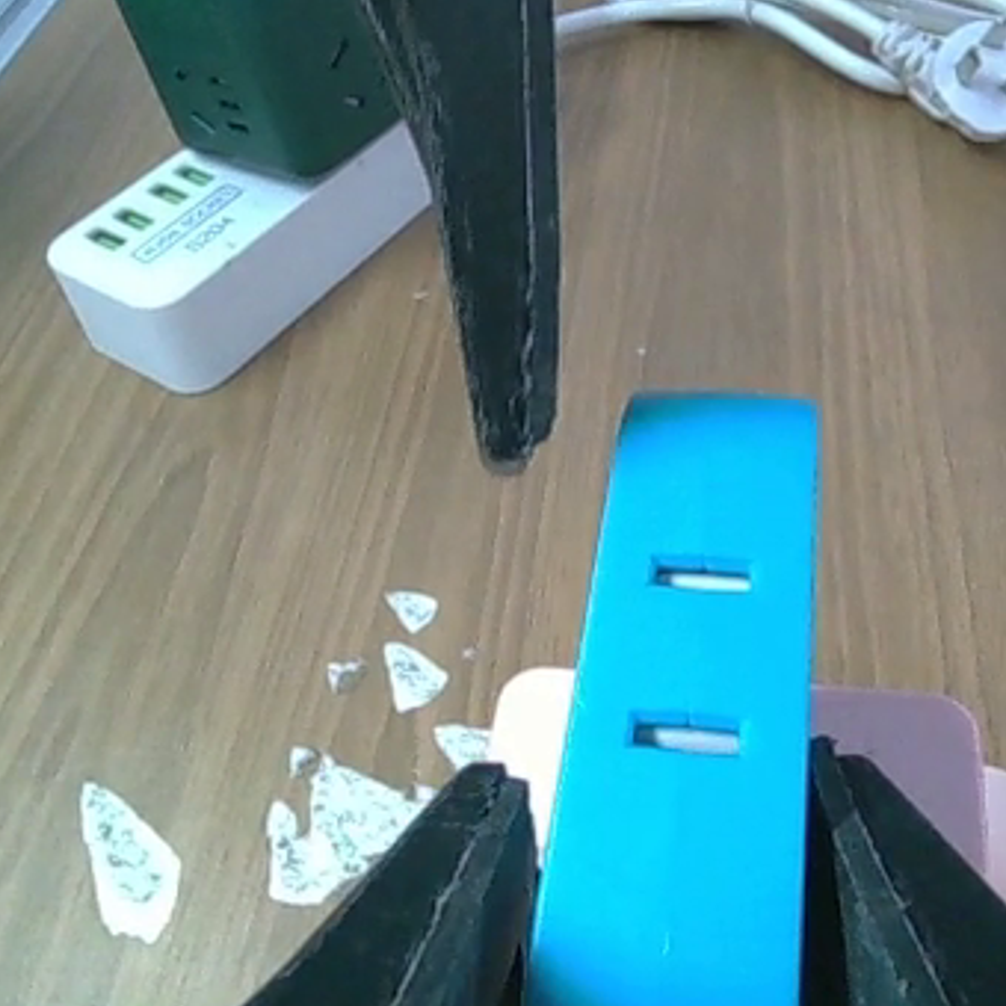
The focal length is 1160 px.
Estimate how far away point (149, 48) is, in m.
0.295
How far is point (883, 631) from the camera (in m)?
0.248
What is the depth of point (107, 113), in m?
0.398
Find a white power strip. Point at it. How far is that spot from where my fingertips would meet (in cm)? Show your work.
Where the fingertips would meet: at (667, 825), depth ≈ 9.6 cm
White power strip: at (199, 261), depth ≈ 29.3 cm
Ahead = object depth - fingertip depth = 29.3 - 9.6 = 19.7 cm
Right of the fingertips ≈ -11.8 cm
Down from the fingertips ≈ -7.5 cm
Straight-line distance = √(ahead² + right² + down²) = √(19.7² + (-11.8)² + (-7.5)²) = 24.2 cm
